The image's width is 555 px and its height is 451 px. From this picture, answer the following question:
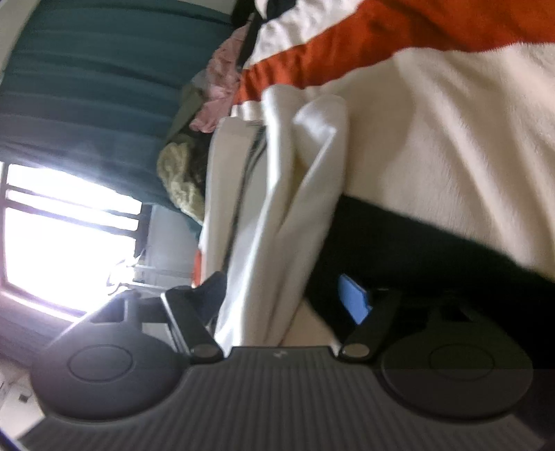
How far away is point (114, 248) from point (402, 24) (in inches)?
81.07

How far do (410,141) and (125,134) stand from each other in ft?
5.543

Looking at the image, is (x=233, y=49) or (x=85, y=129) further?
(x=85, y=129)

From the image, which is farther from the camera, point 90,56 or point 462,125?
point 90,56

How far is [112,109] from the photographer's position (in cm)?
128.5

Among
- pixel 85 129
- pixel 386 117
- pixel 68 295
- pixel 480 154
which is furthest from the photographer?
pixel 68 295

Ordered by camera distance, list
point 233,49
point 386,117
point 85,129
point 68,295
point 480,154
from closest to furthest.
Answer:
point 480,154 → point 386,117 → point 233,49 → point 85,129 → point 68,295

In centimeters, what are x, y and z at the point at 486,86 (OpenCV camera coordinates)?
(10.3, -6.6, 8.8)

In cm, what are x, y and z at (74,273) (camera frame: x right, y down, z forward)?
(-165.3, 44.2, 151.6)

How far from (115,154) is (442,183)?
1712 millimetres

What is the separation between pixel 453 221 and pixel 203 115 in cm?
124.9

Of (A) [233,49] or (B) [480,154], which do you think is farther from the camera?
(A) [233,49]

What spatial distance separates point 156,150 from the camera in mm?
1437

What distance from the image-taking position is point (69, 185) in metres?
1.388

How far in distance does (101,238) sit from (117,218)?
0.218m

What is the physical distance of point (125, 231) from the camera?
1.643m

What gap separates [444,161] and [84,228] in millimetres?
2104

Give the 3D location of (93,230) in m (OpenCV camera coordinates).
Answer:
(-1.416, 0.101, 1.545)

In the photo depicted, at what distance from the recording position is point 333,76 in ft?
0.723

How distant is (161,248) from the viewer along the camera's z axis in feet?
5.295

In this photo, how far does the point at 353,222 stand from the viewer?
161 millimetres

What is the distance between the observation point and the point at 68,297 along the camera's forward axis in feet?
4.923

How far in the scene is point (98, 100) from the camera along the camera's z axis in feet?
4.046
